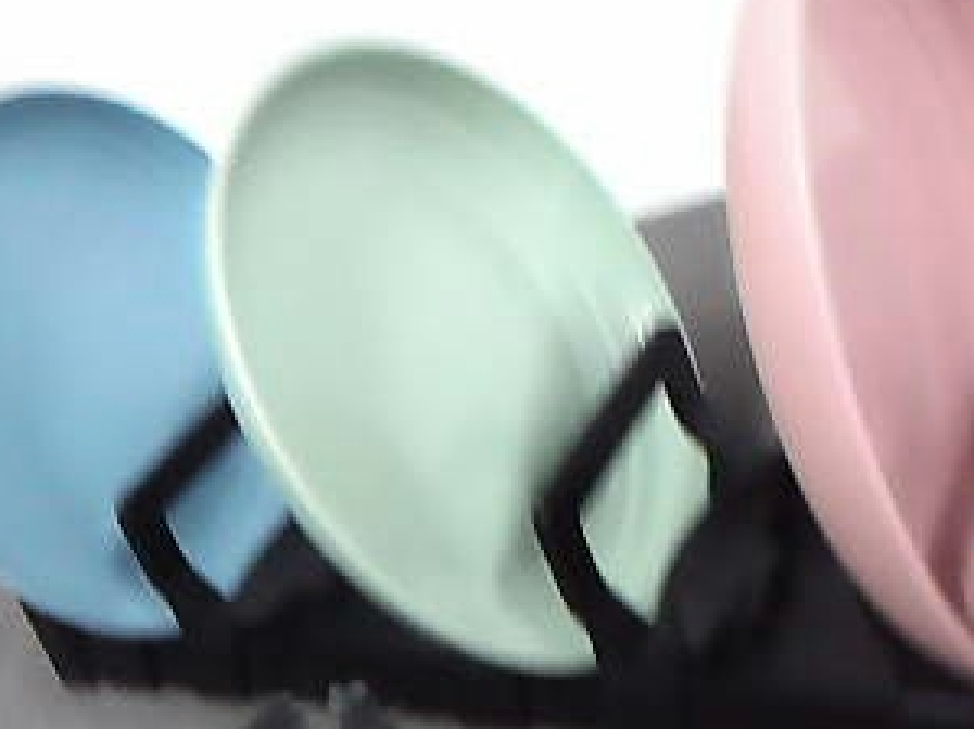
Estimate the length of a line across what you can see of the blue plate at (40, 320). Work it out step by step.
Real size ≈ 18.7 cm
Edges: (28, 92), (60, 615)
Apparent size = √((60 - 28)² + (615 - 92)²) = 524 px
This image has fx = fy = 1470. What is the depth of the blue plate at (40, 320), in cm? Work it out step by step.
Depth = focal length × real size / apparent size = 1470 × 18.7 / 524 = 52.5 cm
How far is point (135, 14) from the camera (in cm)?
74.4
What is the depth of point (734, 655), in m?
0.427
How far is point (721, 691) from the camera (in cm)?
39.4
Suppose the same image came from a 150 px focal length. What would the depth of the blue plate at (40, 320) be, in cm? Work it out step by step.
Depth = focal length × real size / apparent size = 150 × 18.7 / 524 = 5.4 cm
